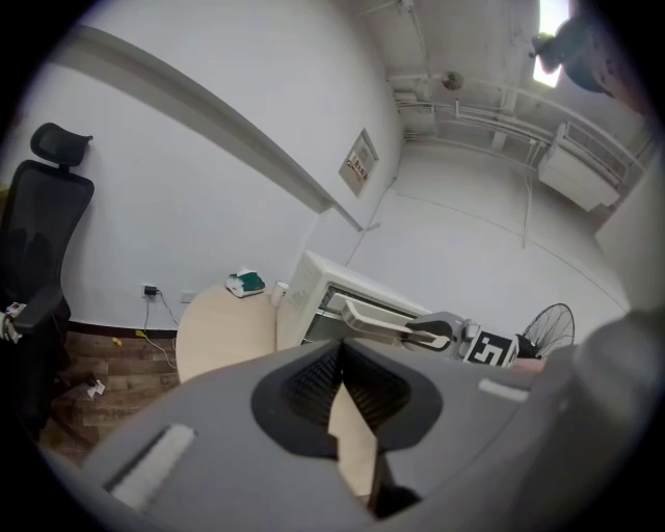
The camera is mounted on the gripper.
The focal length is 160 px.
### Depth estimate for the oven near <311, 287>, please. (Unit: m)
about 0.309 m

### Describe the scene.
A wide-angle view from a gripper shows a room with white walls, a pale round-edged table and a white box-shaped appliance. A black office chair stands on the left, and pipes and a bright light are visible on the ceiling. The gripper's grey body and black fingers fill the lower part of the view.

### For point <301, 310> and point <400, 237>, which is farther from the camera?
point <400, 237>

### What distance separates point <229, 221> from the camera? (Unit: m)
about 0.847 m

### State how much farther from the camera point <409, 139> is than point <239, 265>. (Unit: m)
about 0.746 m

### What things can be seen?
A black office chair, a pale table, a tissue pack, a white box-shaped appliance, a black-and-white marker, a wire fan-like object, a wall sign and a ceiling light.

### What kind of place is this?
It is an indoor room with white walls, a wood-look floor and exposed pipes on the ceiling.

